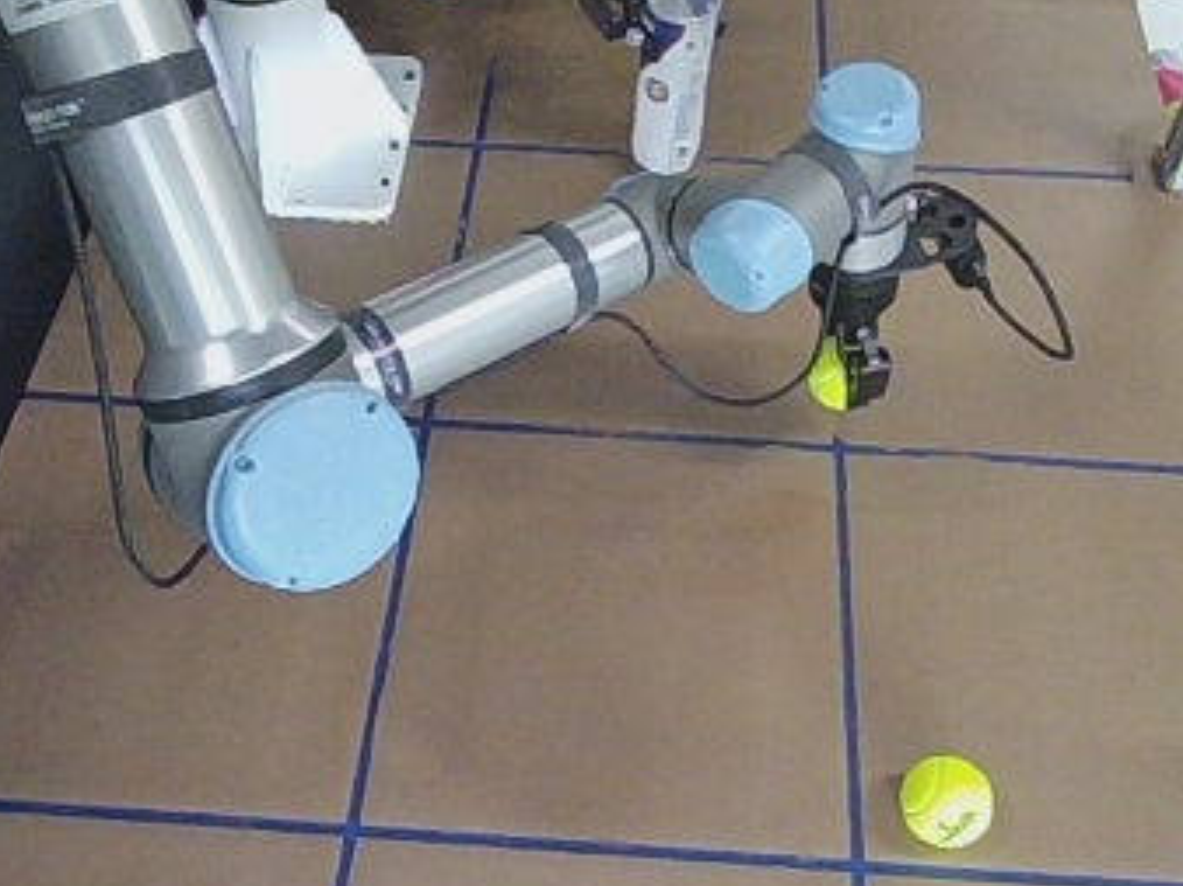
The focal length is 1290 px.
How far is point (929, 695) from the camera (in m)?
1.09
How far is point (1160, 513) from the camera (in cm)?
120.0
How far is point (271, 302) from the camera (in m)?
0.67
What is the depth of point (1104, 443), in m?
1.25
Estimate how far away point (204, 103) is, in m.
0.63
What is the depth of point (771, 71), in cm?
156.8
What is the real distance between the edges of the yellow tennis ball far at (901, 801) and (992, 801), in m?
0.07
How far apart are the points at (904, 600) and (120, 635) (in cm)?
68.8
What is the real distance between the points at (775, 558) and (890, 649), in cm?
13.0
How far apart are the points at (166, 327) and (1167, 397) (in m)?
1.00
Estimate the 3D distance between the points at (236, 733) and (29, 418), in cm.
41.4
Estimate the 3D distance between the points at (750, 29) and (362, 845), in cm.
110.4
